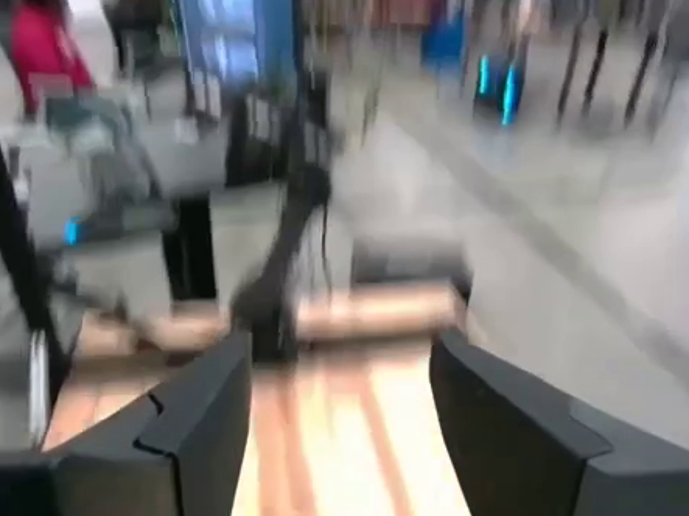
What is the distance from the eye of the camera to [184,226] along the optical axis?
124.7cm

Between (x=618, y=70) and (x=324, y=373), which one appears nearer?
(x=324, y=373)

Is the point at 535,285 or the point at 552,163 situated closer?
the point at 535,285

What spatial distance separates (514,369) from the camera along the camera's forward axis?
0.088 meters

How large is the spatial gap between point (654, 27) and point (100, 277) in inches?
197.61

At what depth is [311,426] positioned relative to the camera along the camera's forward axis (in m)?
0.794

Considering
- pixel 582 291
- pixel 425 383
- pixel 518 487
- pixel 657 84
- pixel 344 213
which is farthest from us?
pixel 657 84

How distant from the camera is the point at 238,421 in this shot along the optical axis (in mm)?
90

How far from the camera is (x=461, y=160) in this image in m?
4.271

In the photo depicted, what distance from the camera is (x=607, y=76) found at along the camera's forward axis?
5.856 m

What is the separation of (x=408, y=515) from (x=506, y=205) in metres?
3.168

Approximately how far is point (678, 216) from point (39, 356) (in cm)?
390.4

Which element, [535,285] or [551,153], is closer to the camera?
[535,285]

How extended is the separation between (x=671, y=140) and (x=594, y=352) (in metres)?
3.372

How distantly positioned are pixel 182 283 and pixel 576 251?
99.27 inches

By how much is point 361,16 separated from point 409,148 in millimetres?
2435

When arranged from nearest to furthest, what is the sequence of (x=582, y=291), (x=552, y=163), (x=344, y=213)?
1. (x=582, y=291)
2. (x=344, y=213)
3. (x=552, y=163)

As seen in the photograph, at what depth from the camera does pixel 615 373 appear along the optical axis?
2.244 m

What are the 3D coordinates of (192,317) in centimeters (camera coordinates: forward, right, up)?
(99.5, -30.9, -12.1)

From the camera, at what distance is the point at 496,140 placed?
470.0 centimetres

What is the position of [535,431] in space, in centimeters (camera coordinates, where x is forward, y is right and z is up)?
(6.8, 2.5, -2.3)

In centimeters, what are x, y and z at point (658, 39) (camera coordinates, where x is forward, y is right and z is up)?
(482.1, 278.0, 194.6)

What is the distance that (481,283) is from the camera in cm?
276.8
